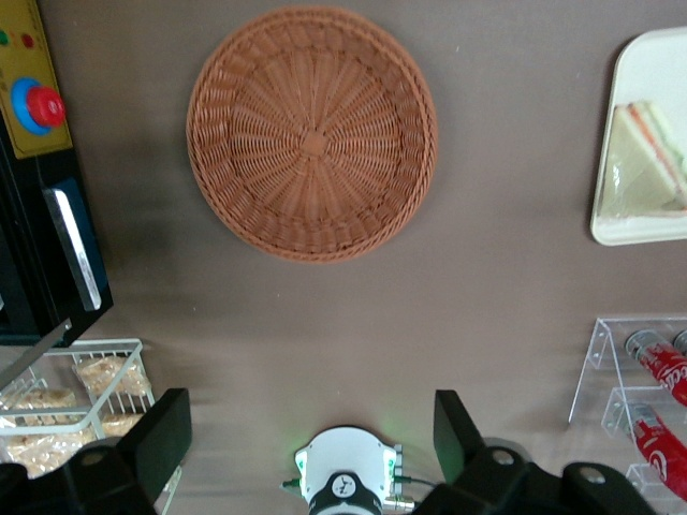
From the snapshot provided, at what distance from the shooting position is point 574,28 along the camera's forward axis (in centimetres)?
47.8

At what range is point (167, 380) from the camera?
712 mm

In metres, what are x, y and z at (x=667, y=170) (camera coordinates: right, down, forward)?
(0.375, -0.109, 0.483)

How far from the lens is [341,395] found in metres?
0.723

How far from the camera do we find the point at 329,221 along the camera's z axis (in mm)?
566

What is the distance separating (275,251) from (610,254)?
0.481 meters

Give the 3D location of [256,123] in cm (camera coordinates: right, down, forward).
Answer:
(-11.2, -17.3, 51.6)

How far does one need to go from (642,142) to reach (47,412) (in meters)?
0.832

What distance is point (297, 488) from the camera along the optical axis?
81.7 cm

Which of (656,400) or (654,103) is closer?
(654,103)

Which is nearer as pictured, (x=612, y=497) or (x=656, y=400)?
(x=612, y=497)

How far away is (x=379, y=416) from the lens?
74.4 centimetres

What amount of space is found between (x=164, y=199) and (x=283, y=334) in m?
0.270

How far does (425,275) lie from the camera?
2.032 ft

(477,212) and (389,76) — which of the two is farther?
(477,212)

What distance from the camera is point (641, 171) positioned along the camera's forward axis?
0.496 meters

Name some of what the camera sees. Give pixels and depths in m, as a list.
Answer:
- basket [311,133]: 0.517 m
- sandwich [645,160]: 0.515 m
- tray [666,63]: 0.490 m

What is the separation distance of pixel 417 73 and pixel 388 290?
1.006ft
